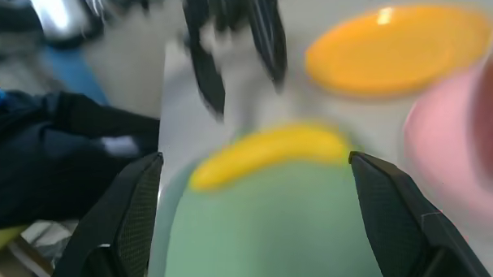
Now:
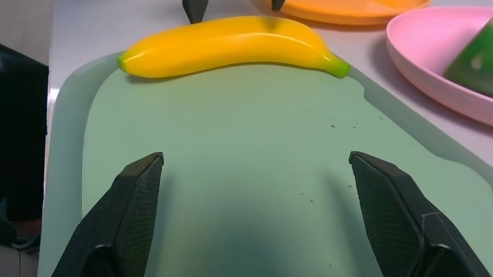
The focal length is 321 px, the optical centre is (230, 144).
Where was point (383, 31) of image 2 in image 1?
[426, 94]
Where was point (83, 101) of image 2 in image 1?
[171, 209]
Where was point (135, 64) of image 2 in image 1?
[198, 182]
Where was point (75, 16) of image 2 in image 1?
[172, 117]
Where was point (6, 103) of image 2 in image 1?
hidden
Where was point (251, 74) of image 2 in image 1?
[286, 173]
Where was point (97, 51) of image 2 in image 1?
[183, 156]
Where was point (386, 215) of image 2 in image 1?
on the gripper
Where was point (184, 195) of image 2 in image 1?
out of view
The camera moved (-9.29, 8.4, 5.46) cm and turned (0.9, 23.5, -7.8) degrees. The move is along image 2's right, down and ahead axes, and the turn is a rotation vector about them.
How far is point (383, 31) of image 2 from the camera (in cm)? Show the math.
In image 1: (426, 94)
Lens distortion: small
Corrected for the turn = (426, 94) rotated by (-0.9, -23.5, 7.8) degrees = (278, 121)
Shift in x = 278 - 383 = -105 px
Pixels from centre = 278 - 230 = 48 px
Depth = (focal length × move right - pixels from centre × move ahead) / shift = (321 × (-9.29) - 48 × 5.46) / (-105) = (-2982.09 - 262.08) / (-105) = -3244.17 / (-105) = 30.9 cm
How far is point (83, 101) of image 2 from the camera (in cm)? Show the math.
In image 1: (171, 209)
Lens distortion: small
Corrected for the turn = (171, 209) rotated by (-0.9, -23.5, 7.8) degrees = (3, 207)
Shift in y = 207 - 101 = 106 px
Pixels from centre = 207 - 144 = 63 px
Depth = (focal length × move down - pixels from centre × move ahead) / shift = (321 × 8.4 - 63 × 5.46) / 106 = (2696.4 - 343.98) / 106 = 2352.42 / 106 = 22.2 cm
